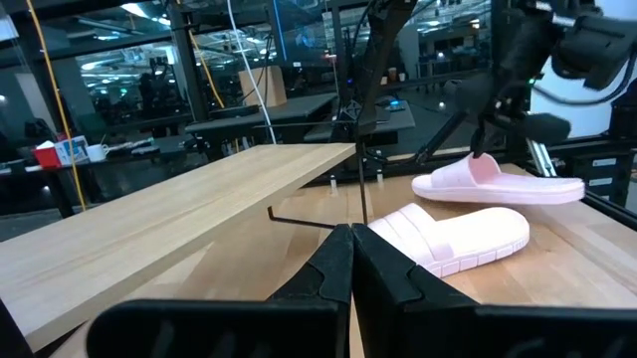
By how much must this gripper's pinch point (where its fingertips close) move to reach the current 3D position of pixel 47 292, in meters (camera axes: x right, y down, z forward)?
(-0.183, 0.051, 0.092)

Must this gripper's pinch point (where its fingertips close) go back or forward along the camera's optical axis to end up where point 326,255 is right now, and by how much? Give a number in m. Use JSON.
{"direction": "back", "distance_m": 0.031}

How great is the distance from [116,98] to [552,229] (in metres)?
3.921

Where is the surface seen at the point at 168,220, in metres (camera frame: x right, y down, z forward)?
(-0.138, 0.035, 0.290)

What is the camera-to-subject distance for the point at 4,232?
314.4 centimetres

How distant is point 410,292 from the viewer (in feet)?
0.200

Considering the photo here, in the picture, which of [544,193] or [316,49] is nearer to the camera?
[544,193]

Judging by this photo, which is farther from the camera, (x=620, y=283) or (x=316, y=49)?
(x=316, y=49)

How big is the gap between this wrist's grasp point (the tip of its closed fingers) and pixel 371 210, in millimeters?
498

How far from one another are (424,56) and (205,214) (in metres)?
2.972

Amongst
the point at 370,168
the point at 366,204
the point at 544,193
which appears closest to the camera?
the point at 544,193

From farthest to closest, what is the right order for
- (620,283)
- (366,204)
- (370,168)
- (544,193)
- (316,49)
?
(316,49) → (370,168) → (366,204) → (544,193) → (620,283)

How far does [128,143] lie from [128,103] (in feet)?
4.804

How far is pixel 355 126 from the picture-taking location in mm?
649

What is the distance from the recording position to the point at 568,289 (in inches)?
13.25

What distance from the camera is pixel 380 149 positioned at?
99.5cm

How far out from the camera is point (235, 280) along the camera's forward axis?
446mm

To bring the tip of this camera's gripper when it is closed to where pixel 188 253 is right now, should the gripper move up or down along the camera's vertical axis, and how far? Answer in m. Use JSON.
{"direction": "down", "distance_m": 0.035}

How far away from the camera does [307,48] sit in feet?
3.621

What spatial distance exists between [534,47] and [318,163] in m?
0.319

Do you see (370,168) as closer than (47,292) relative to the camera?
No

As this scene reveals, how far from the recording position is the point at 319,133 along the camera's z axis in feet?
3.316

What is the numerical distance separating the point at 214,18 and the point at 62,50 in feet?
10.499

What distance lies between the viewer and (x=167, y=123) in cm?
335.8

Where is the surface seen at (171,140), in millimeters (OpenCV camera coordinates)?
(-1016, -280, 2177)

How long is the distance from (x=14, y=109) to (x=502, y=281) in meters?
4.536

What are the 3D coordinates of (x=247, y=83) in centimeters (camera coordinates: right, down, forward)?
(-28.3, -37.9, 123.0)
